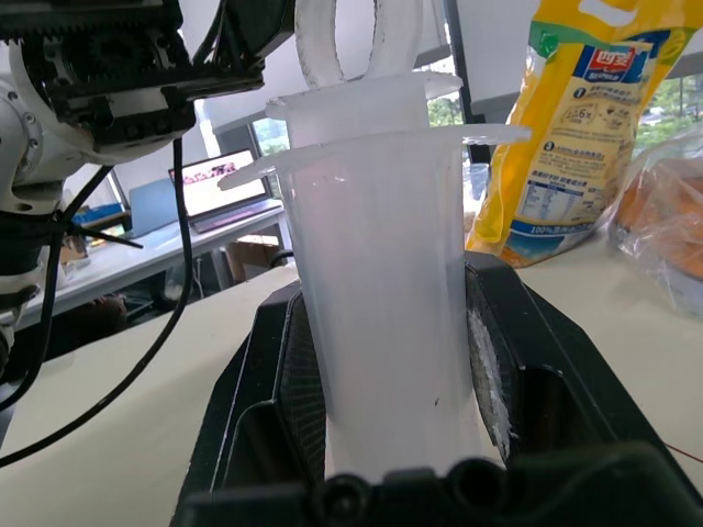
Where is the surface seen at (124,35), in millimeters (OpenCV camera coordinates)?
(-75, -77, 146)

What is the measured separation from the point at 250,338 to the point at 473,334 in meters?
0.041

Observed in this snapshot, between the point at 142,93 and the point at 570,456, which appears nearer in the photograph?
the point at 570,456

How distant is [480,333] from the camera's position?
7.6 centimetres

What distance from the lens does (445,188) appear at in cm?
7.6

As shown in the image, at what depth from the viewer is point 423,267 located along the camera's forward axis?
0.253ft

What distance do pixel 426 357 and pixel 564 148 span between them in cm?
34.6

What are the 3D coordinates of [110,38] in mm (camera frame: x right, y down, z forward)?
(-79, -75, 144)

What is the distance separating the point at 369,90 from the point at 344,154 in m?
0.012

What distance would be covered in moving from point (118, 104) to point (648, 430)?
0.169 metres

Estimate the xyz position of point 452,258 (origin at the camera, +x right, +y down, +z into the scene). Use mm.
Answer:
(19, -1, 79)

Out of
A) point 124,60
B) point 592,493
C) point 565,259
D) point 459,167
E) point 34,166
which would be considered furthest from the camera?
point 565,259

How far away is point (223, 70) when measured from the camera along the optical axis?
0.159 meters

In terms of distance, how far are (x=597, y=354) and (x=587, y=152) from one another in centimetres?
35.2

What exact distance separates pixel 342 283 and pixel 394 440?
0.113 feet

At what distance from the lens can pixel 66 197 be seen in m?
0.266

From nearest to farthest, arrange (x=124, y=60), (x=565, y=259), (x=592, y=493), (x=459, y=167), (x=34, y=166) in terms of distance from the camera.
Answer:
1. (x=592, y=493)
2. (x=459, y=167)
3. (x=124, y=60)
4. (x=34, y=166)
5. (x=565, y=259)

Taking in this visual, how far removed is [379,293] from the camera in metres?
0.077

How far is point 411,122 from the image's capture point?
0.245ft

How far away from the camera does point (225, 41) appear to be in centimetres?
15.9

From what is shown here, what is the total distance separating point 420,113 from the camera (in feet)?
0.244

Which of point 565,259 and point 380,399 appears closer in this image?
point 380,399

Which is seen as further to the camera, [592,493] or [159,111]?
[159,111]
